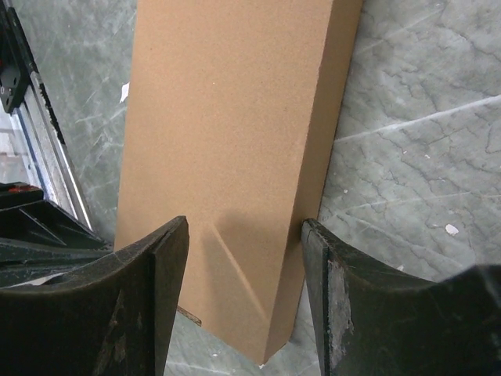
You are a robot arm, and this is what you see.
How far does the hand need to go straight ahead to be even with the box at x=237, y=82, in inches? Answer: 2.0 in.
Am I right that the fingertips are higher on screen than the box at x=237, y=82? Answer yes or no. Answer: No.
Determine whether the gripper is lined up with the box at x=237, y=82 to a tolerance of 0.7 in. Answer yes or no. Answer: No.
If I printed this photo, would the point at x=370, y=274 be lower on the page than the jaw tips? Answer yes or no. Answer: Yes.
